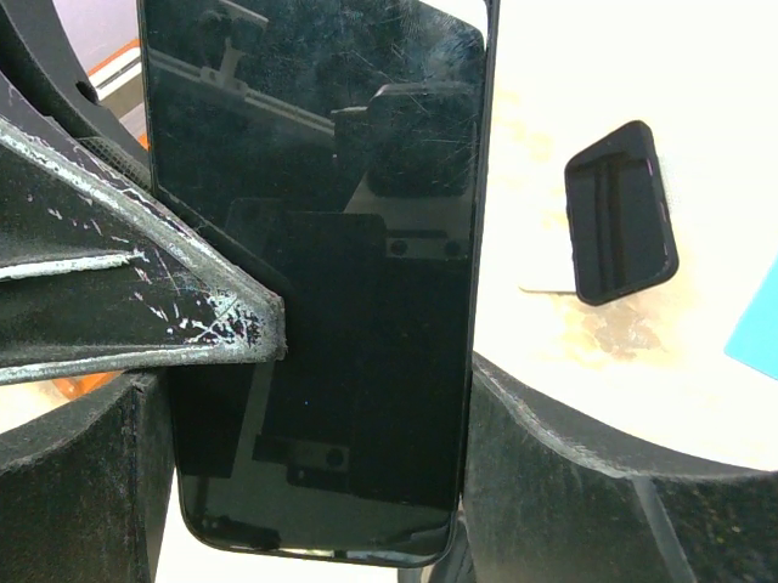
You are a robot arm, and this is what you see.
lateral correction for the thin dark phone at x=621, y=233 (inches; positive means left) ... -9.1
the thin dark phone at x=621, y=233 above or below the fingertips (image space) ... above
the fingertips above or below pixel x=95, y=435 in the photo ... above
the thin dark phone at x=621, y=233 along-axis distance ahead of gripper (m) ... 0.208
